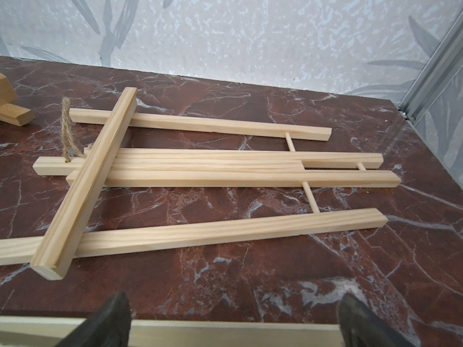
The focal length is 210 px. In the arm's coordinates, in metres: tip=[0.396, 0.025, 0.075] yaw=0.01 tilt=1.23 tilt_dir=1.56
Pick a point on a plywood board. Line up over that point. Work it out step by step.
Plywood board: pixel (215, 340)
Where the gripper would land: (227, 332)
Offset right in the picture ≈ -0.007 m
Offset up in the picture ≈ -0.004 m
Picture right, in the arm's axes = (cos(yaw), sin(yaw)) = (cos(0.01), sin(0.01)) = (1.000, 0.010)
Picture up, in the arm's axes = (-sin(yaw), cos(yaw)) = (-0.010, 1.000)
Move = offset right * picture right + offset up * picture up = -0.007 * (1.000, 0.010) + (-0.004) * (-0.010, 1.000) = (-0.007, -0.004) m
Goal = tip + move = (0.396, 0.025) + (-0.007, -0.004) = (0.389, 0.021) m
Distance to move = sqrt((-0.007)^2 + (-0.004)^2) = 0.008 m
Lined up before moving (within 0.02 m)? 0.008 < 0.02, so yes
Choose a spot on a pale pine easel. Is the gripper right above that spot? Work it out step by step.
Pale pine easel: pixel (199, 175)
Where the gripper would land: (227, 332)
Offset right in the picture ≈ -0.033 m
Offset up in the picture ≈ 0.124 m
Picture right, in the arm's axes = (cos(yaw), sin(yaw)) = (cos(0.01), sin(0.01)) = (1.000, 0.010)
Picture up, in the arm's axes = (-sin(yaw), cos(yaw)) = (-0.010, 1.000)
Move = offset right * picture right + offset up * picture up = -0.033 * (1.000, 0.010) + 0.124 * (-0.010, 1.000) = (-0.034, 0.124) m
Goal = tip + move = (0.396, 0.025) + (-0.034, 0.124) = (0.362, 0.149) m
Distance to move = sqrt((-0.034)^2 + 0.124^2) = 0.129 m
Lined up (within 0.02 m)? 0.129 >= 0.02, so no
